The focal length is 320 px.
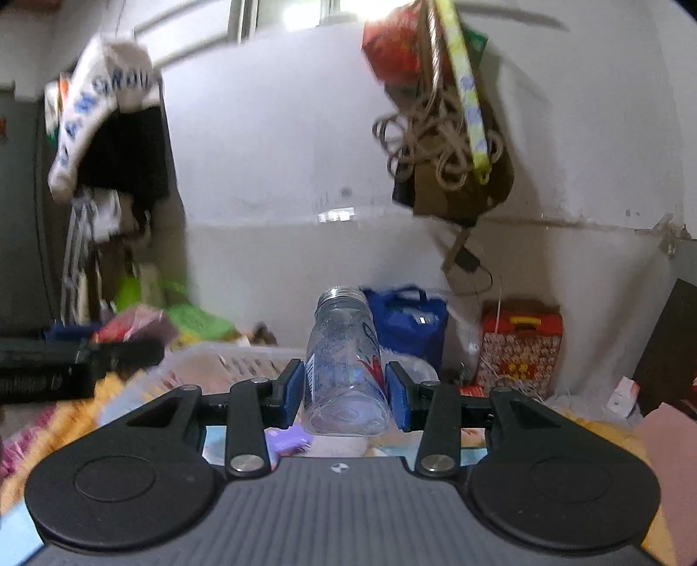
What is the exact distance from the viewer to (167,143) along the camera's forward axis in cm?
100.8

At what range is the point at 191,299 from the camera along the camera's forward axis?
3.778 feet

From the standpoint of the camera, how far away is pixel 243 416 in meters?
0.075

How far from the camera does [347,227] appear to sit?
0.942 meters

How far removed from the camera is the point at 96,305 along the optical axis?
48.01 inches

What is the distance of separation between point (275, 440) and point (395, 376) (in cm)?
23.6

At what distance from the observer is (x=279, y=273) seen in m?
1.031

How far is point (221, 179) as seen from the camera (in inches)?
39.57

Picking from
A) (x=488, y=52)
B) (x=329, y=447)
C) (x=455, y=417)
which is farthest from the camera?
(x=488, y=52)

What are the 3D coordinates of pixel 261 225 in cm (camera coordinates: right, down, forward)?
(-26.1, -20.5, 100.6)

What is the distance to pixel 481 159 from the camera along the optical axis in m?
0.555

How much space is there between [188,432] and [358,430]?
0.071 meters

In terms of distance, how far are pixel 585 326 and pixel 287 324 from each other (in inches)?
38.84

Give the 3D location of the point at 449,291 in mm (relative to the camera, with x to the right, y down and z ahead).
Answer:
(309, 8, 913)

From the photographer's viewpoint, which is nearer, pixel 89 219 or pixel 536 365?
pixel 536 365

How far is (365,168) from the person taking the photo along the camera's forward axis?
88.9 cm

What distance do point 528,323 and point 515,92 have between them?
67.7 centimetres

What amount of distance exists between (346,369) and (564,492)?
0.092m

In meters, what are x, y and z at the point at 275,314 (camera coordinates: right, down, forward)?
(-0.226, 0.083, 1.072)

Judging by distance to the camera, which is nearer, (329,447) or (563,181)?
(329,447)

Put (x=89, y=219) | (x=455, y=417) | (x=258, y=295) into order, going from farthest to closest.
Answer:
1. (x=89, y=219)
2. (x=258, y=295)
3. (x=455, y=417)

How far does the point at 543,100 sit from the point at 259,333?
3.889 feet

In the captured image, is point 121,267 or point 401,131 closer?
point 401,131
